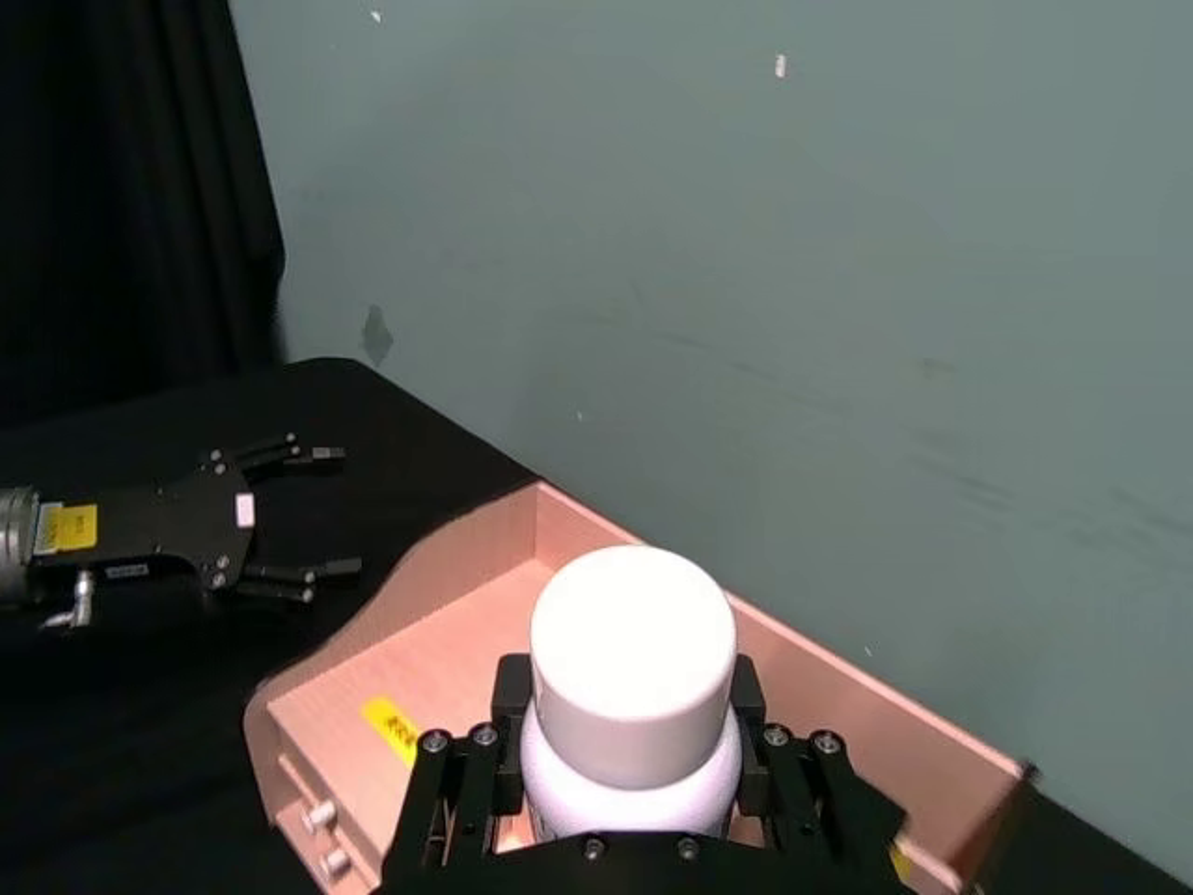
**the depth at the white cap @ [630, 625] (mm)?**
Approximately 122 mm.

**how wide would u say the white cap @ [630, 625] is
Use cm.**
Approximately 3.2 cm.

